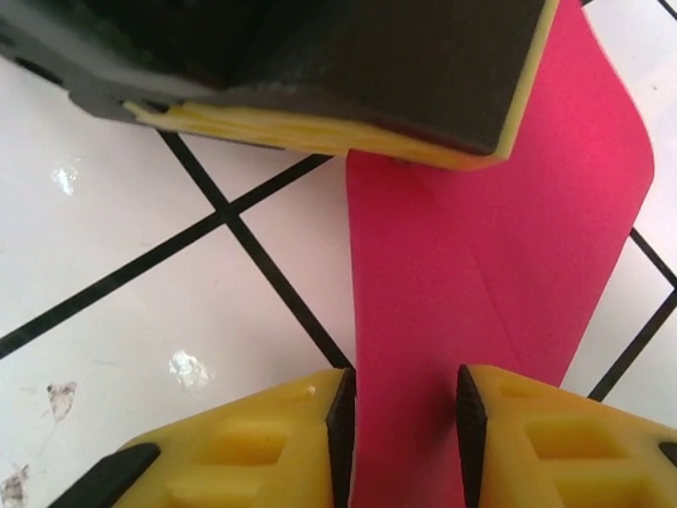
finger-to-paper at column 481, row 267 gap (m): 0.051
